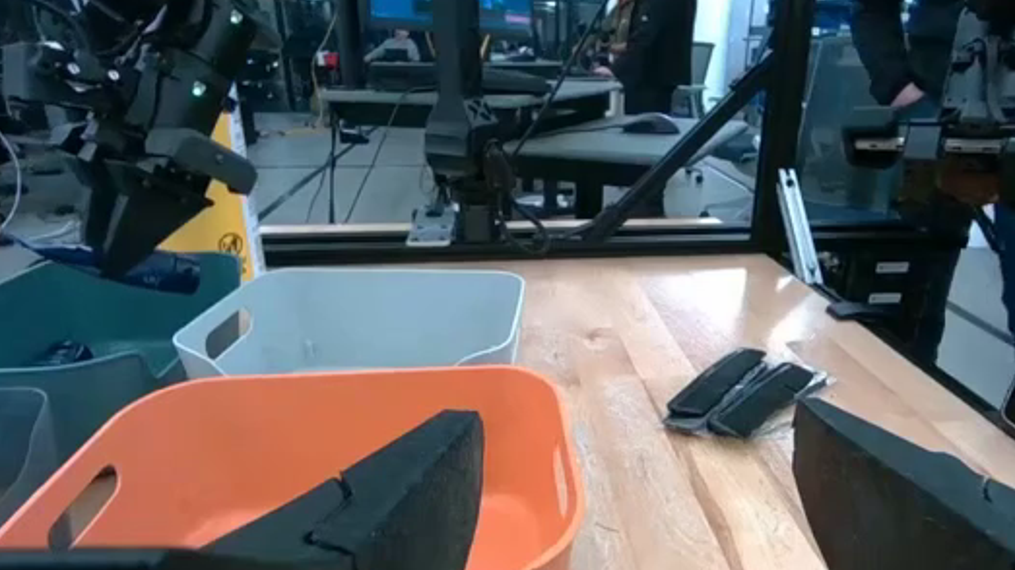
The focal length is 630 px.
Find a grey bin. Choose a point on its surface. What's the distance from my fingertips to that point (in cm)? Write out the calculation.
Where the fingertips would meet: at (635, 420), depth ~ 11.0 cm
Grey bin: at (311, 320), depth ~ 48.2 cm
Forward = object depth - fingertip depth = 48.2 - 11.0 = 37.2 cm
Right of the fingertips ~ -21.5 cm
Down from the fingertips ~ -1.1 cm
Distance = sqrt(forward**2 + right**2 + down**2) = sqrt(37.2**2 + (-21.5)**2 + (-1.1)**2) = 43.0 cm
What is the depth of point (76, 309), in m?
0.485
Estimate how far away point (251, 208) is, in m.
0.612
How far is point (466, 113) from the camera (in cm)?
67.1
